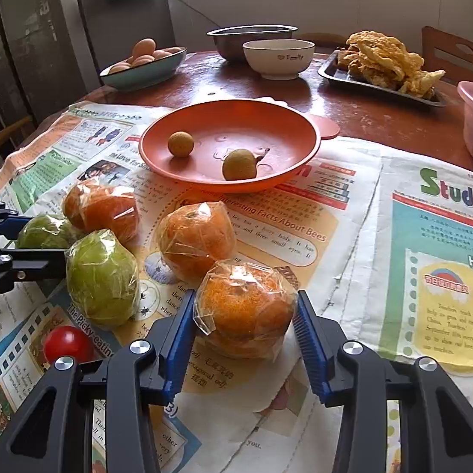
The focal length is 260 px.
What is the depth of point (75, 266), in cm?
11.3
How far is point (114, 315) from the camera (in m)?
0.115
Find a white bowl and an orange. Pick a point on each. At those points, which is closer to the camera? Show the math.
White bowl: at (275, 59), depth ≈ 31.8 cm
Orange: at (195, 237), depth ≈ 12.3 cm
Depths: 12.3 < 31.8
Answer: orange
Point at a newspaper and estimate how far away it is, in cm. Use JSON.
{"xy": [299, 227], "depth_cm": 16.5}
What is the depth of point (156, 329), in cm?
9.0
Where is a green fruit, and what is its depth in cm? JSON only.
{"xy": [102, 274], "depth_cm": 11.3}
